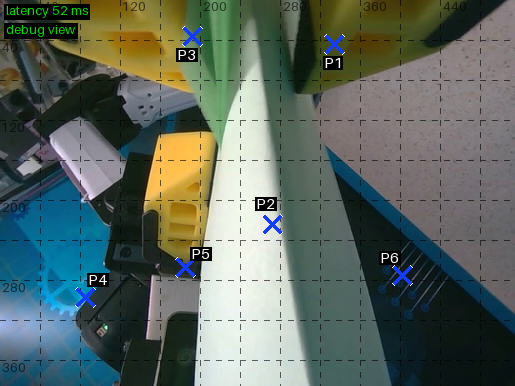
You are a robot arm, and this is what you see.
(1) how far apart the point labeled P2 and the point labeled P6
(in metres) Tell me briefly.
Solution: About 0.738 m.
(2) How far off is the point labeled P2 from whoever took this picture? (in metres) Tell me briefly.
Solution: I'd estimate 0.065 m.
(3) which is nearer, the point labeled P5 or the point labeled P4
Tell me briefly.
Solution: The point labeled P5 is closer to the camera.
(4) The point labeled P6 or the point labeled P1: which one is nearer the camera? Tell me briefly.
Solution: It looks like the point labeled P1 is nearer.
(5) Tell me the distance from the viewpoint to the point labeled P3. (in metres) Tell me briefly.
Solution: That's 0.064 m.
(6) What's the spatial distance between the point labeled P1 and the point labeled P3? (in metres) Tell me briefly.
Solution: Best guess: 0.029 m.
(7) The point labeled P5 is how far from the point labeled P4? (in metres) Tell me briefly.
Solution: I get 0.573 m.
